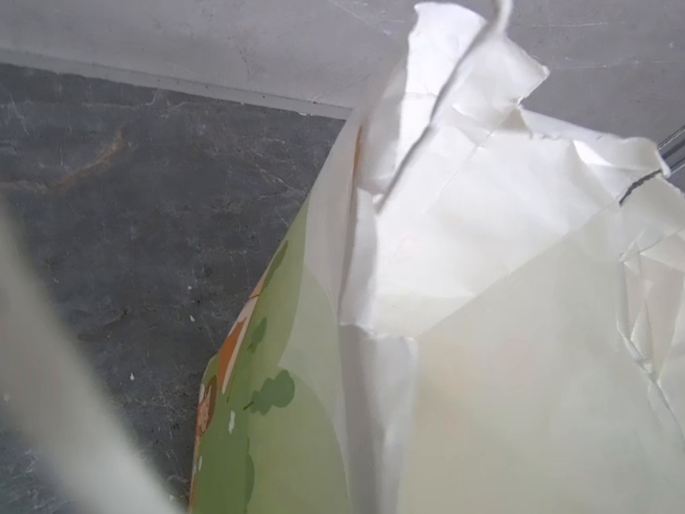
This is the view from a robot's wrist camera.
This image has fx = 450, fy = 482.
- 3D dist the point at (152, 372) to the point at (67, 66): 271 millimetres
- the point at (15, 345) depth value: 279 millimetres
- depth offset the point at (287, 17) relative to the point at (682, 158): -310 millimetres
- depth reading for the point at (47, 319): 293 millimetres
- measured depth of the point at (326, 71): 492 millimetres
